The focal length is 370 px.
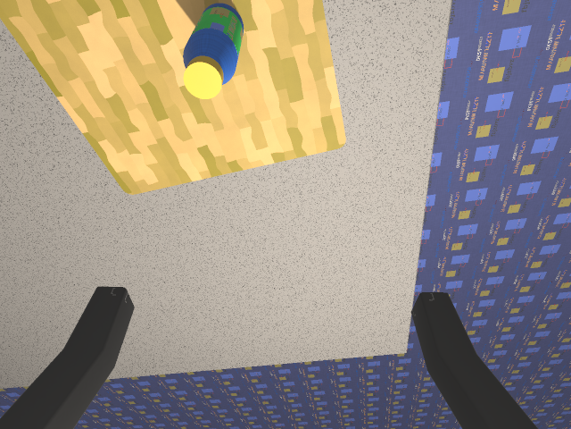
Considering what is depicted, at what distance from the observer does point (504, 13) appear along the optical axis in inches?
43.35

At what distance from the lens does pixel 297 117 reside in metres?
0.468

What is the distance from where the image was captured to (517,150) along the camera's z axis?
1426mm

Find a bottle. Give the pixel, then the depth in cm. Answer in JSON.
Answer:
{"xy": [212, 51], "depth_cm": 30.2}

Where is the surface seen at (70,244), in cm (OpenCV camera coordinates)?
(-35.7, 5.0, 61.8)

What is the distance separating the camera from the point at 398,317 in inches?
30.88

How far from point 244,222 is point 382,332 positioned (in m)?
0.440

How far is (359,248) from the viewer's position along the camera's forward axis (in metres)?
0.636

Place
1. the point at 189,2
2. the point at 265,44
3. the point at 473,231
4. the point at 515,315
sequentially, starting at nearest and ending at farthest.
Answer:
1. the point at 189,2
2. the point at 265,44
3. the point at 473,231
4. the point at 515,315

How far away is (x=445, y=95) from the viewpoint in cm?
127.0

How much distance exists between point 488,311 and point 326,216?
6.648 feet

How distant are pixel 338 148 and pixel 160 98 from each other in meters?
0.233

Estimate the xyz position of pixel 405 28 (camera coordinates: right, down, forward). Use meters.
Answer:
(0.128, -0.199, 0.399)

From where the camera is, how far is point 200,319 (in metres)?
0.778

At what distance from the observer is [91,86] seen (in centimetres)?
43.7

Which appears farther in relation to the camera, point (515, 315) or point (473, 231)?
point (515, 315)

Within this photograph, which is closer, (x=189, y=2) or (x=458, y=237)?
(x=189, y=2)

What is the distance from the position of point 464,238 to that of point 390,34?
156.2 centimetres
